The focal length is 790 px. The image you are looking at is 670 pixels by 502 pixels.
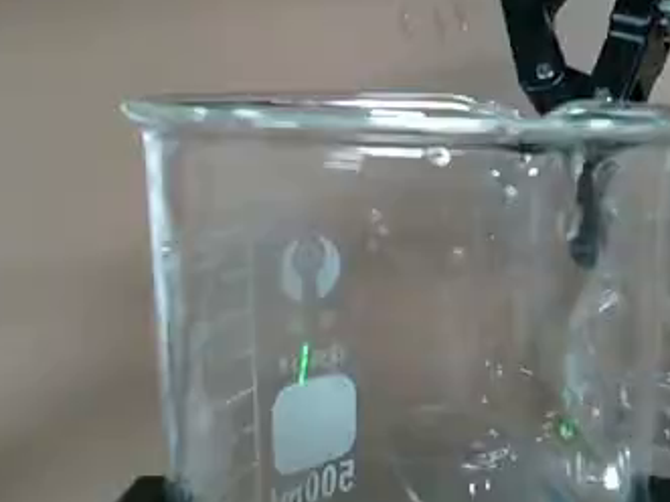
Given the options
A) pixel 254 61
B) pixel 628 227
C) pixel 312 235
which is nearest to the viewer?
pixel 312 235

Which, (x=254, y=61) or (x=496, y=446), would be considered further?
(x=254, y=61)

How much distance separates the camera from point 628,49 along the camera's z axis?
177 mm

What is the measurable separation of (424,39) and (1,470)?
31.8cm

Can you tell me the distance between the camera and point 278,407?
0.495 feet

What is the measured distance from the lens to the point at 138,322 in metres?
0.424

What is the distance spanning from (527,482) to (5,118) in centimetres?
46.3

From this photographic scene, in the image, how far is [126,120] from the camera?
49.9cm

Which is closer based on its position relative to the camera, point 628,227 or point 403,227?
point 403,227

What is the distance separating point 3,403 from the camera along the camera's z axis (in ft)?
1.392

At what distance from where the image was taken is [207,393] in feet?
0.487

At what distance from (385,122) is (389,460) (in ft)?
0.219

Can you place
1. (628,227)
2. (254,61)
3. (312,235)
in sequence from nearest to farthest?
(312,235)
(628,227)
(254,61)

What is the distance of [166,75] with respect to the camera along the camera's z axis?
0.508m

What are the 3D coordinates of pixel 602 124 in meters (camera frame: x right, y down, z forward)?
(0.054, -0.026, 0.152)

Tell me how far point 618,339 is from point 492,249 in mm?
72

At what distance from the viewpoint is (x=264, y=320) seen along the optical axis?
0.152 metres

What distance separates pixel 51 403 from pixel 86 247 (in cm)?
8.9

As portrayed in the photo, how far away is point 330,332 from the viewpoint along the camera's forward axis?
0.156 m

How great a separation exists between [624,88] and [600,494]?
93 mm

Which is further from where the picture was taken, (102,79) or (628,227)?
(102,79)

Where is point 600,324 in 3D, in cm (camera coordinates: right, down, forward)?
(6.4, 1.8, 18.4)

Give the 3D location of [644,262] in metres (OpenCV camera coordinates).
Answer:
(0.089, 0.003, 0.217)
